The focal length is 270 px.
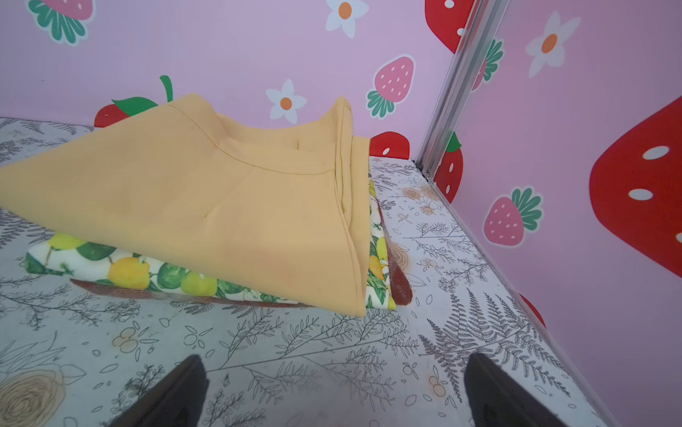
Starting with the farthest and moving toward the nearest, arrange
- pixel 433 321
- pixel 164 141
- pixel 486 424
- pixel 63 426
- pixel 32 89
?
pixel 32 89, pixel 433 321, pixel 164 141, pixel 63 426, pixel 486 424

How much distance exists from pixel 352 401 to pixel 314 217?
0.397 ft

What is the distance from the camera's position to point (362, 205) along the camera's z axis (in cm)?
23.3

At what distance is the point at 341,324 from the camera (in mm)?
219

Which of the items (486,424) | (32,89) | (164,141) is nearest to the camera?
(486,424)

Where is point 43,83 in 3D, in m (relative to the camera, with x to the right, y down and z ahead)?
(-0.409, -0.167, 0.363)

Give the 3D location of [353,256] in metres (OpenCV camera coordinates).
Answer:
(0.008, 0.028, 0.182)

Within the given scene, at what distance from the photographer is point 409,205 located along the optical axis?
377 millimetres

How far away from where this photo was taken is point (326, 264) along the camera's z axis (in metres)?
0.174

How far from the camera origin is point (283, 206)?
21.5 cm

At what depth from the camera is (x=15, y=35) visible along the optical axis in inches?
13.06

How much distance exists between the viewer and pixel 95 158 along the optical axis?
170mm

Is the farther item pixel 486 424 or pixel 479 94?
pixel 479 94

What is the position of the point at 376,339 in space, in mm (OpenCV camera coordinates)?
(28, 94, 215)

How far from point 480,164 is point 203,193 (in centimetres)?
39.2

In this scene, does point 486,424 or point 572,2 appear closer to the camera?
point 486,424

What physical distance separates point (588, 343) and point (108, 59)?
64.9 centimetres

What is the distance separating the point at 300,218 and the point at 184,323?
0.364 feet

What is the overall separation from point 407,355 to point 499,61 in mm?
399

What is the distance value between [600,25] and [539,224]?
7.63 inches

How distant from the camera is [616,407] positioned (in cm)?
24.1

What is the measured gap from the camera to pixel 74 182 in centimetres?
15.4

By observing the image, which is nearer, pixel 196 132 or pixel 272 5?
pixel 196 132
